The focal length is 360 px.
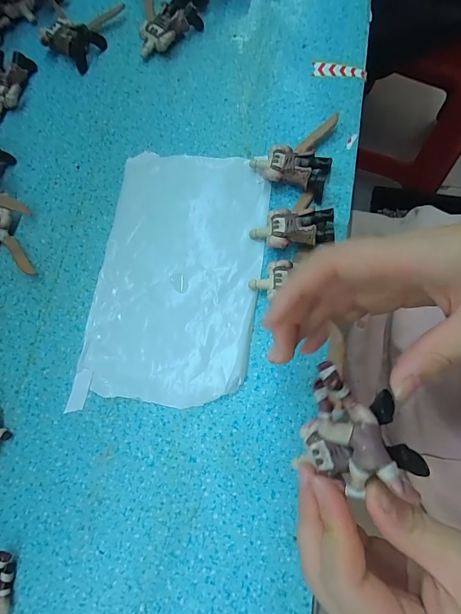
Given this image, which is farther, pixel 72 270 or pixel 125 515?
pixel 72 270

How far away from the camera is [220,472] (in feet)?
0.733

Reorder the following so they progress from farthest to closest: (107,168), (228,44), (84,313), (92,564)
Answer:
(228,44)
(107,168)
(84,313)
(92,564)

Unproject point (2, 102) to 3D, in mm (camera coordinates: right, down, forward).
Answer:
(-194, -173, 300)

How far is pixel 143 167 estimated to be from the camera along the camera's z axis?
289 mm

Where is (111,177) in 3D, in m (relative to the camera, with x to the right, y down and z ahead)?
(-0.098, -0.105, 0.290)

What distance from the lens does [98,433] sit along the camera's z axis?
233mm

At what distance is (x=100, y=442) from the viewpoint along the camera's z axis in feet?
0.760

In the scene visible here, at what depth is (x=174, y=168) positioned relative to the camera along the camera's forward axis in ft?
0.950

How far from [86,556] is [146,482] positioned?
2.14 inches

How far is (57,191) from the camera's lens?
0.945ft

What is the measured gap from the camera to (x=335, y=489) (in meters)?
0.162

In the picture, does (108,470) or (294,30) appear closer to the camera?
(108,470)

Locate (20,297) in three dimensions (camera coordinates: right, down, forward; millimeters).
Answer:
(-157, -7, 262)

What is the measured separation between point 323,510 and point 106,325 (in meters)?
0.179

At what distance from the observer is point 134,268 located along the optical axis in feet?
0.874

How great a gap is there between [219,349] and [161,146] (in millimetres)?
178

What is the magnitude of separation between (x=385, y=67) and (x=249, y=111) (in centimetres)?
61.9

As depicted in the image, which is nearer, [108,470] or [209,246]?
[108,470]

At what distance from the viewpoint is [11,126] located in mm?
306

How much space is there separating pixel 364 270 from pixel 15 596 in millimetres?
270

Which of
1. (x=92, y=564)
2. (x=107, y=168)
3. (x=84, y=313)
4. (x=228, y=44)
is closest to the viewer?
(x=92, y=564)

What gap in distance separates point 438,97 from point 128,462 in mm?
1328
